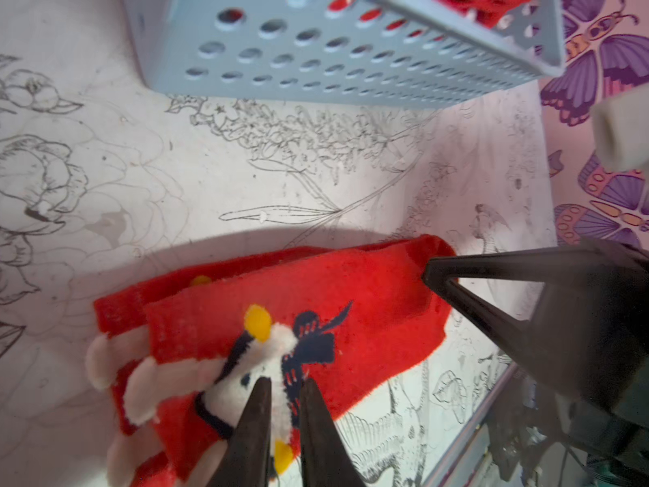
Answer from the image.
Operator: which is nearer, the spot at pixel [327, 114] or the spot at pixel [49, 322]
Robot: the spot at pixel [49, 322]
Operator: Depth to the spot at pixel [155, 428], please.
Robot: 7.6 centimeters
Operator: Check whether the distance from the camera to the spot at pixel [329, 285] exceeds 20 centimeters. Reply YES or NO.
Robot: NO
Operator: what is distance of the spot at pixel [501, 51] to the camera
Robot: 14.4 centimeters
